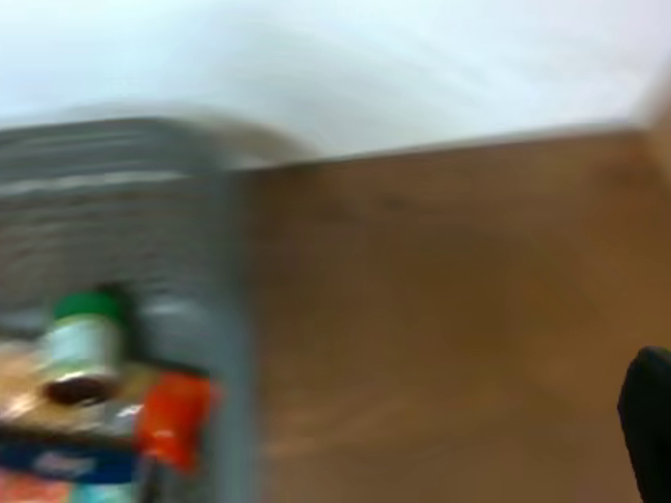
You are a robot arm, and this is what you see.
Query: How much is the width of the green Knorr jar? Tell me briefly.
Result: Something like 2.8 inches.
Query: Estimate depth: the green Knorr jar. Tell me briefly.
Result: 19.2 inches, roughly.
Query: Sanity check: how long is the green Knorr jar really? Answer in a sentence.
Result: It's about 4.2 inches long.
